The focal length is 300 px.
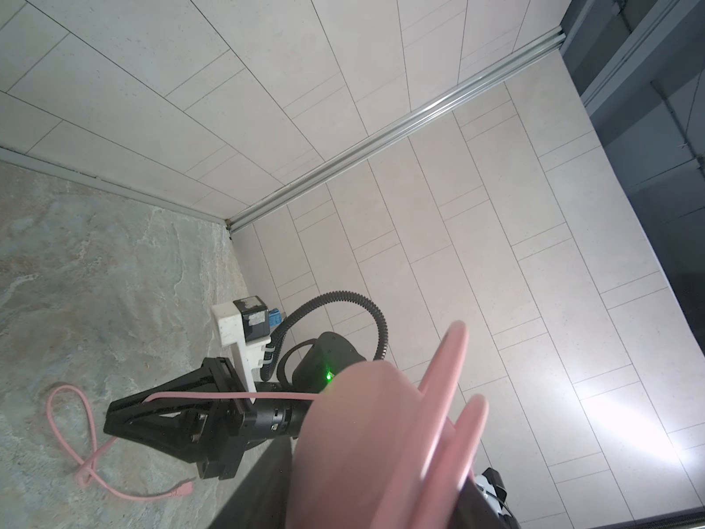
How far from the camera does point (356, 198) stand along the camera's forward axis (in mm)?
831

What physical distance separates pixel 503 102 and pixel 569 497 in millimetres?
897

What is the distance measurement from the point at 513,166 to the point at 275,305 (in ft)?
2.386

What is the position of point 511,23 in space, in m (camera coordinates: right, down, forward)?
(0.326, -0.459, 0.628)

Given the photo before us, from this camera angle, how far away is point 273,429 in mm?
309

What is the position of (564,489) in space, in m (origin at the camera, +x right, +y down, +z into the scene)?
(0.502, 0.496, 0.660)

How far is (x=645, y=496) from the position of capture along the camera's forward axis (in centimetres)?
61.7

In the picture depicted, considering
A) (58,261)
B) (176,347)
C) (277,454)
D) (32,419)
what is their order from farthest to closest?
(176,347), (58,261), (32,419), (277,454)

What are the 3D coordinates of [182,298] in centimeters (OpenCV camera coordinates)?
(-34.4, 6.5, 60.0)

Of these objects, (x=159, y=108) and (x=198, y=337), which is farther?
(x=198, y=337)

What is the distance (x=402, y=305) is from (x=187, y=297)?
0.507 metres

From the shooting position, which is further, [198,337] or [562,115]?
[562,115]

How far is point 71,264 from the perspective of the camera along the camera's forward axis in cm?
43.8

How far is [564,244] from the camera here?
693 millimetres

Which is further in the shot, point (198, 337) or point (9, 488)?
point (198, 337)

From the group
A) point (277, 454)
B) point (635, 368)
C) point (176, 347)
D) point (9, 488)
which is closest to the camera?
point (277, 454)

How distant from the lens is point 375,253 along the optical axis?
0.811 m

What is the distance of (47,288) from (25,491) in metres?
0.225

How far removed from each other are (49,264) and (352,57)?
55.7 centimetres

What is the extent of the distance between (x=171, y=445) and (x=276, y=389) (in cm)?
10.3

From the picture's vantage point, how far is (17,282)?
1.224ft

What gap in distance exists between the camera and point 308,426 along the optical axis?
3.54 inches

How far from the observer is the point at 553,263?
697 mm
